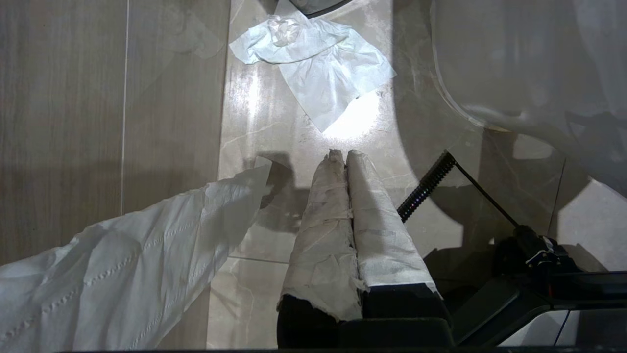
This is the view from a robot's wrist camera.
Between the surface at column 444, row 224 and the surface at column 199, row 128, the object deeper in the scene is the surface at column 444, row 224.
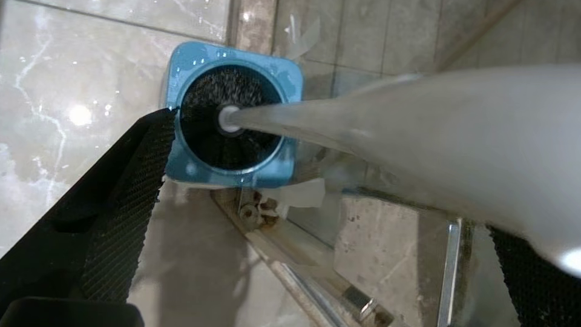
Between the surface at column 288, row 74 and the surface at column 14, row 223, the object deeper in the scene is the surface at column 14, row 223.
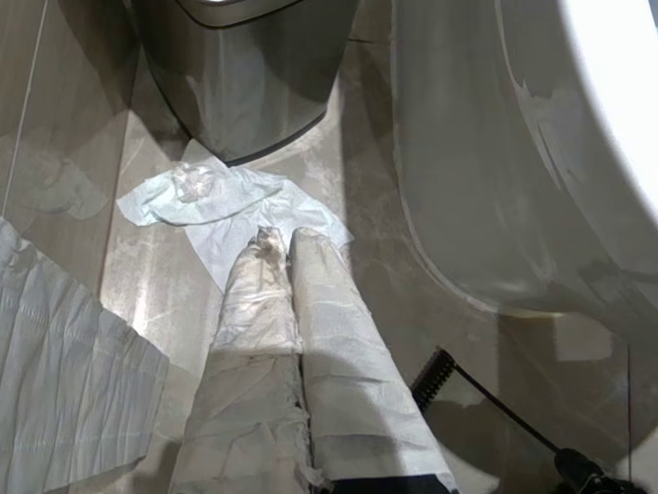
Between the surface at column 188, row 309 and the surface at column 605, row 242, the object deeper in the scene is the surface at column 188, row 309.
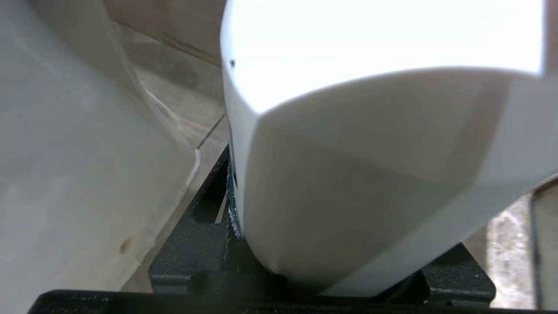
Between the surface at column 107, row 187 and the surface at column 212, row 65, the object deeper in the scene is the surface at column 212, row 65.
